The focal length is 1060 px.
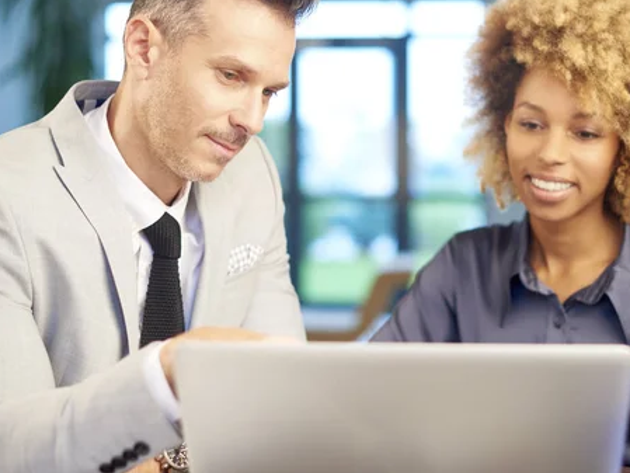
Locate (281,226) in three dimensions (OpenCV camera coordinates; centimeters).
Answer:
(-6, -2, 203)

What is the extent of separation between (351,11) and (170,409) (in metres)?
8.93

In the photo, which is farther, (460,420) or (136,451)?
(136,451)

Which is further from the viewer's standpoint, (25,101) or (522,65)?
(25,101)

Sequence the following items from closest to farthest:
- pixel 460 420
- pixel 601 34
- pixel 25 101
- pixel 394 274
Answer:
pixel 460 420
pixel 601 34
pixel 394 274
pixel 25 101

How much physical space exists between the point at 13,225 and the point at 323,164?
844cm

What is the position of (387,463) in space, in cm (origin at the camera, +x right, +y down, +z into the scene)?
(6, 20, 92)

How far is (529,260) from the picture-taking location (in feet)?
6.37

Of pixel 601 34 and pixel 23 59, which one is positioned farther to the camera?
pixel 23 59

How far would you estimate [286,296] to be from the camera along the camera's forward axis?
1959mm

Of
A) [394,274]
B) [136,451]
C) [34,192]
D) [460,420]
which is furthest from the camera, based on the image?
[394,274]

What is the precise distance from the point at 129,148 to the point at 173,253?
0.66ft

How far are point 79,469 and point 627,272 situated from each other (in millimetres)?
1064

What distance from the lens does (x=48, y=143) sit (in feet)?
5.32

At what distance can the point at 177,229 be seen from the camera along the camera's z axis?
1723mm

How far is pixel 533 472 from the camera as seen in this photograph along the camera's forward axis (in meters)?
0.93

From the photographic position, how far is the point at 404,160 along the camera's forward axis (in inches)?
385

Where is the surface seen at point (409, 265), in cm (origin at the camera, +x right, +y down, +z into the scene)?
(63, 20, 715)

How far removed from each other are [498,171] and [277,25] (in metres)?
0.64

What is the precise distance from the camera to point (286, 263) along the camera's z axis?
2033 millimetres

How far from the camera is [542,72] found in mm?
1876

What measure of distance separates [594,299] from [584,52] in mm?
423

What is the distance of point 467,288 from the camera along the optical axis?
6.45ft
